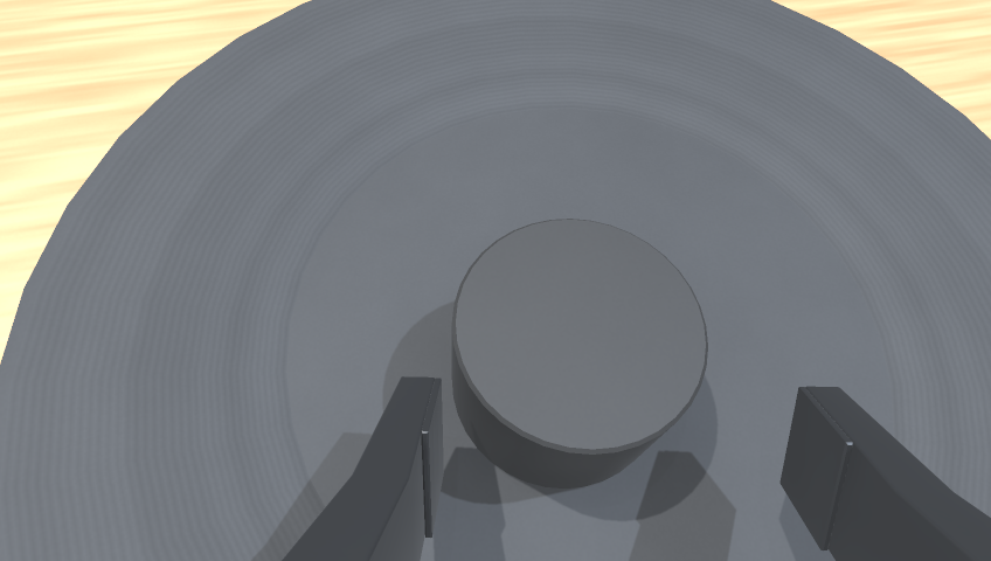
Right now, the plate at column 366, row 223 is 0.089 m from the gripper tips.
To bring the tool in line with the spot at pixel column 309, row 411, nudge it left.
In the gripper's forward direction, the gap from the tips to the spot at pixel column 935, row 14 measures 0.159 m.
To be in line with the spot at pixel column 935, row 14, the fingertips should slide 0.139 m to the right.
